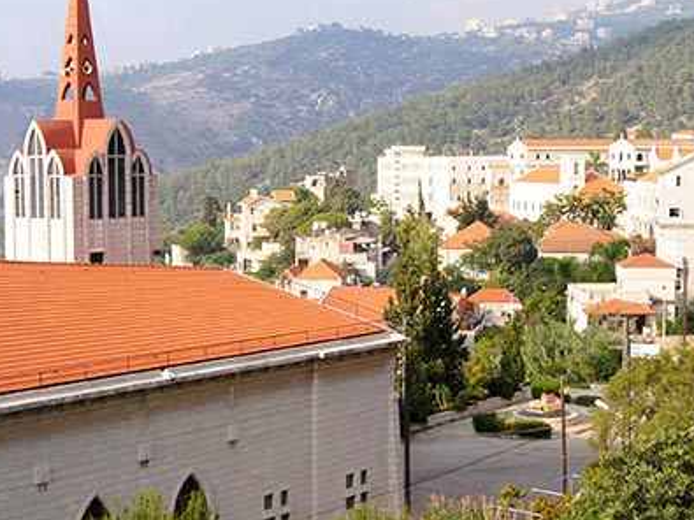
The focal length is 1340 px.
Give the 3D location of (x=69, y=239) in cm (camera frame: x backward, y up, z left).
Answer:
(-3729, 56, 770)

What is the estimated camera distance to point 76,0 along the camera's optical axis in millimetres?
37726

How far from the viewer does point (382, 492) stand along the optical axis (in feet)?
94.9

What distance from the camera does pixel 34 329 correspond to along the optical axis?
23.3 metres

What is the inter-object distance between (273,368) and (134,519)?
552 cm

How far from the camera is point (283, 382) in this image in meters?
26.1

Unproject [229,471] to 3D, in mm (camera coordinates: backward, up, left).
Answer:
(-25015, -3939, 2188)

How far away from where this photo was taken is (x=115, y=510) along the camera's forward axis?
883 inches

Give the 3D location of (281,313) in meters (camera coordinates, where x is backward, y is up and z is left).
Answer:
(-27.81, -1.11, 1.35)

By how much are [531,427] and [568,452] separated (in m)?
5.55

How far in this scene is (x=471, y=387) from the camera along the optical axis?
60.0 m

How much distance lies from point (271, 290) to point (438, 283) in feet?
99.4

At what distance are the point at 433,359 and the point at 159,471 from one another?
35.3m

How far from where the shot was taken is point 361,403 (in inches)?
1114

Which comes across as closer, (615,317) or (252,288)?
(252,288)

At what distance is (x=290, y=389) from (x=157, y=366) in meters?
3.84

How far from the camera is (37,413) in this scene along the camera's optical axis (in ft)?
69.4

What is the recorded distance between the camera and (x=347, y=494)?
92.0 feet

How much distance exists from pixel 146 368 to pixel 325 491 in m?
6.00
